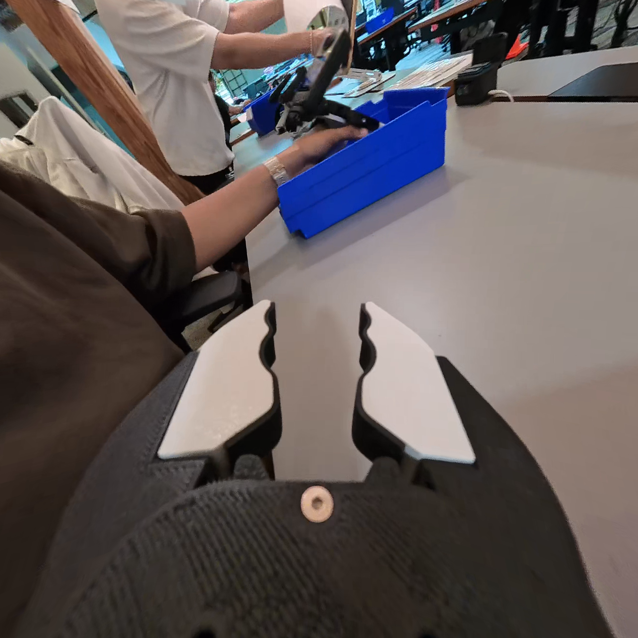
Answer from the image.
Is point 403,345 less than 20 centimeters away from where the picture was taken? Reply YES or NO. YES.
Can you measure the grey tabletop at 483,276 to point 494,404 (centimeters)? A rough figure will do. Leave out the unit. 14
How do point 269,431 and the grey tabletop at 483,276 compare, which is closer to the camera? point 269,431
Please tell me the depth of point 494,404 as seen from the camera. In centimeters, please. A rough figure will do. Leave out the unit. 19
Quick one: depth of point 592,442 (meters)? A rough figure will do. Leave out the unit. 0.16
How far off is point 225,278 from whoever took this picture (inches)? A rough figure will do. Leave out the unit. 17
